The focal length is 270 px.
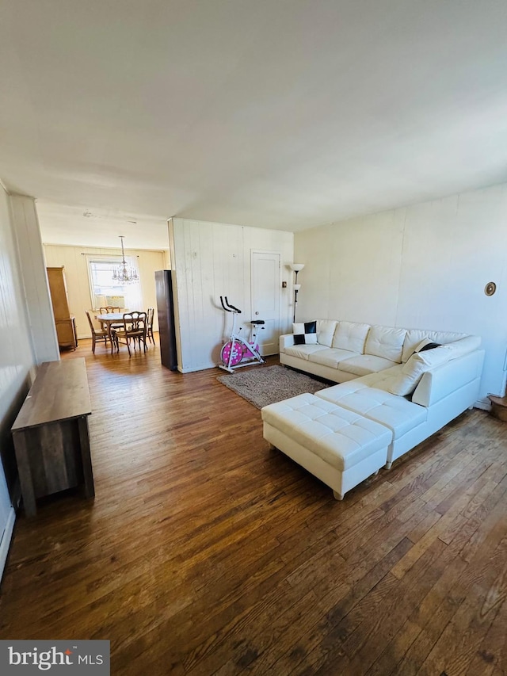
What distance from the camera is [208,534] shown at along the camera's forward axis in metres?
1.68

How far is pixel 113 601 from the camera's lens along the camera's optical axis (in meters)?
1.32

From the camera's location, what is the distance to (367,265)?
4332mm

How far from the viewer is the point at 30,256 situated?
331 cm

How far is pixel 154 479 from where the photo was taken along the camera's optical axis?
215cm

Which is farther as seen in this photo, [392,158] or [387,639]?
[392,158]

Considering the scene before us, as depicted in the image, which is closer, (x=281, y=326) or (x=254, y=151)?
(x=254, y=151)

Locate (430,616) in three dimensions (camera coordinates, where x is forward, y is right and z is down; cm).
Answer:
(126, 83, 130)

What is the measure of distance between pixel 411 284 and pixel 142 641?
4318 mm

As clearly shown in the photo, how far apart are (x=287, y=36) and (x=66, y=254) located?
7.98 meters

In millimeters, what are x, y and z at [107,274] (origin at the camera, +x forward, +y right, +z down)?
(7832, -4236, -1837)

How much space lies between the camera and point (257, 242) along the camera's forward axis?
17.3ft

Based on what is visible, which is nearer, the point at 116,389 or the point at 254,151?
the point at 254,151

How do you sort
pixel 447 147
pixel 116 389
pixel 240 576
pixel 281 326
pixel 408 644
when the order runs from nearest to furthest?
pixel 408 644 → pixel 240 576 → pixel 447 147 → pixel 116 389 → pixel 281 326

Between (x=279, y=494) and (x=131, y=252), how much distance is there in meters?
7.99

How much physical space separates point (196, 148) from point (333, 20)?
1.31 m

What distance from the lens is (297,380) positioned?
423 cm

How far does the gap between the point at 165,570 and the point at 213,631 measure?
15.8 inches

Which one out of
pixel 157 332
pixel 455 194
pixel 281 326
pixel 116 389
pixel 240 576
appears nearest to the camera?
pixel 240 576

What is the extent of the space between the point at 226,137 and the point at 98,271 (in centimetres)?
709

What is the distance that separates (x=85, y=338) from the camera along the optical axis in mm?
7750

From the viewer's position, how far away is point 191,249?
14.9 feet

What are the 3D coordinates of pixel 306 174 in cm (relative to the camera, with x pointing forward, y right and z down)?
(269, 53, -162)
